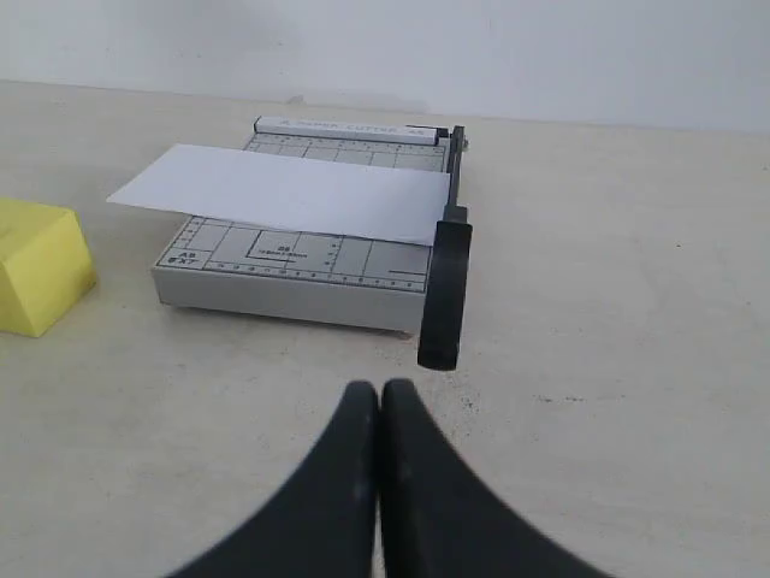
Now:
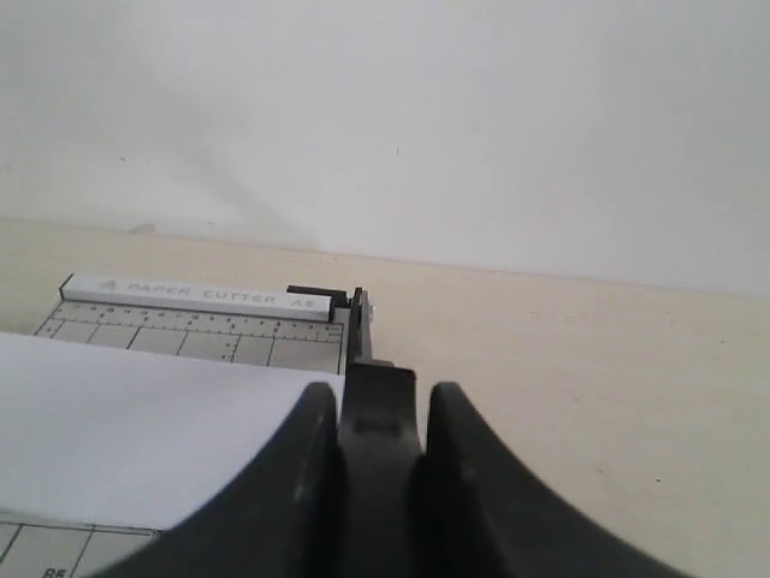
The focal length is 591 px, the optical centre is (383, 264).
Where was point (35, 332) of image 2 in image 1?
[244, 149]
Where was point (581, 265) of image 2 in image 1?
[649, 116]
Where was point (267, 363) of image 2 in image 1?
[393, 166]
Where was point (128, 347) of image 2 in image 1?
[302, 156]
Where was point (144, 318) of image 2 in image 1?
[310, 142]
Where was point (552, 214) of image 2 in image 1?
[622, 70]
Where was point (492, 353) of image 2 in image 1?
[561, 176]
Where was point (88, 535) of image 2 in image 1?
[298, 235]
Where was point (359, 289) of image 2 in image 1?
[457, 127]
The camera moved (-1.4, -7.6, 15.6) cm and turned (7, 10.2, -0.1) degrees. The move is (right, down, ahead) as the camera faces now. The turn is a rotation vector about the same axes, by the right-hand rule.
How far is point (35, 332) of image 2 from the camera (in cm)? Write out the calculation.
Match in image 1: (244, 149)
Lens distortion: small
Without the rotation = (244, 149) rotated by (-7, -10.2, 0.1) degrees = (130, 218)
Shift in y = 218 − 332 = -114 px
Pixels from centre = 218 − 264 = -46 px
Depth = (focal length × move down − pixels from centre × move ahead) ÷ shift = (591 × (-7.6) − (-46) × 15.6) ÷ (-114) = (-4491.6 − (-717.6)) ÷ (-114) = -3774 ÷ (-114) = 33.1 cm
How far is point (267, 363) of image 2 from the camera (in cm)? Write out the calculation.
Match in image 1: (393, 166)
Lens distortion: small
Without the rotation = (393, 166) rotated by (-7, -10.2, 0.1) degrees = (287, 238)
Shift in y = 238 − 363 = -125 px
Pixels from centre = 238 − 264 = -26 px
Depth = (focal length × move down − pixels from centre × move ahead) ÷ shift = (591 × (-7.6) − (-26) × 15.6) ÷ (-125) = (-4491.6 − (-405.6)) ÷ (-125) = -4086 ÷ (-125) = 32.7 cm
